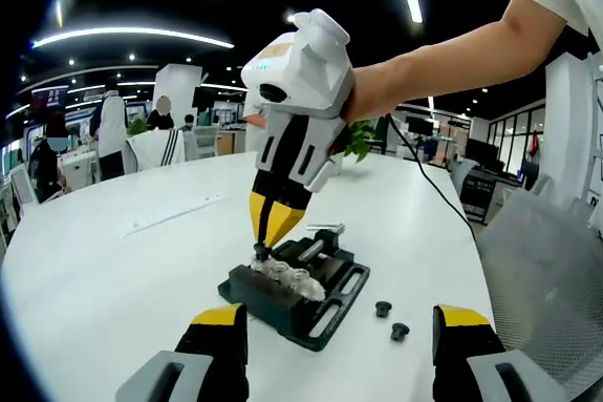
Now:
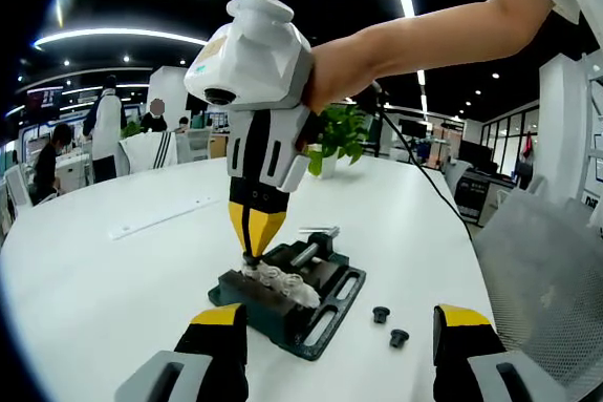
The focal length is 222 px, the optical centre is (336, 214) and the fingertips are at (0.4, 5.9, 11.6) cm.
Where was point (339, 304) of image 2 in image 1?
[343, 298]
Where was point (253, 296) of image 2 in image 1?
[262, 289]
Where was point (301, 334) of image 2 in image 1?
[307, 326]
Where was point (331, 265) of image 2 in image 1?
[337, 260]
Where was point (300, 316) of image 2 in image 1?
[306, 309]
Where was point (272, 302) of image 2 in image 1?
[280, 295]
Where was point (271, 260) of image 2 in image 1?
[279, 256]
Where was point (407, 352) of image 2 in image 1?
[408, 345]
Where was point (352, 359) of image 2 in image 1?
[355, 351]
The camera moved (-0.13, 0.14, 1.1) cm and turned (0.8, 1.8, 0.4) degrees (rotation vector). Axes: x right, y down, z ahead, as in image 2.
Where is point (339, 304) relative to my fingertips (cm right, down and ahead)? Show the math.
Match in image 1: (343, 298)
Lens distortion: small
Without the rotation = (343, 298) rotated by (-0.8, -1.8, -0.4) degrees = (337, 301)
Parallax in y = 301 - 304 = -3 px, too small to triangulate
Depth ≈ 23.2 cm
Right of the camera ≈ 0.3 cm
Down from the camera ≈ 10.1 cm
Offset = (right, down, depth) - fingertips = (0.3, 10.1, 23.2) - (0.4, 5.9, 11.6) = (-0.1, 4.2, 11.6) cm
If I closed now, would that point be between the fingertips? no
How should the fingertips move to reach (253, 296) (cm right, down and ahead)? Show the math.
Match in image 1: (262, 289)
Lens distortion: too large to triangulate
Depth ≈ 17.9 cm
Right of the camera ≈ -7.4 cm
Down from the camera ≈ 7.4 cm
Offset = (right, down, depth) - fingertips = (-7.4, 7.4, 17.9) - (0.4, 5.9, 11.6) = (-7.8, 1.5, 6.3) cm
If I closed now, would that point be between the fingertips? no
